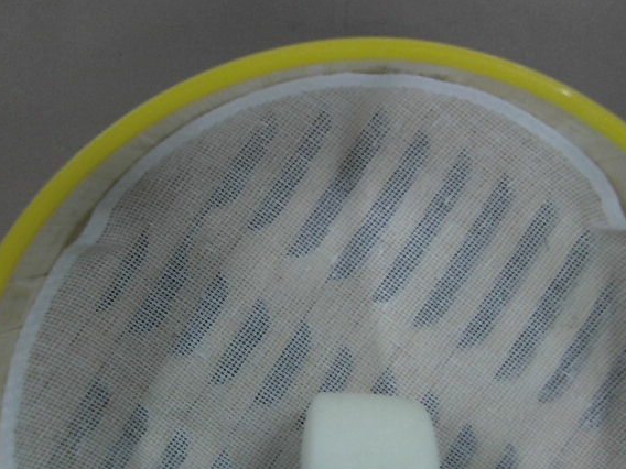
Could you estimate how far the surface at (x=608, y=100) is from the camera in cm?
18.9
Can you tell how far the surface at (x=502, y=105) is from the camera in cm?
14.6
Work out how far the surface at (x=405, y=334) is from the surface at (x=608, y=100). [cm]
11.8
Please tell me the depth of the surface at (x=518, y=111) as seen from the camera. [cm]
14.6
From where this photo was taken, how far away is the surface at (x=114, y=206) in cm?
15.6
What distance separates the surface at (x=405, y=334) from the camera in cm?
16.7
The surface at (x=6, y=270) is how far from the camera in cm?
13.1
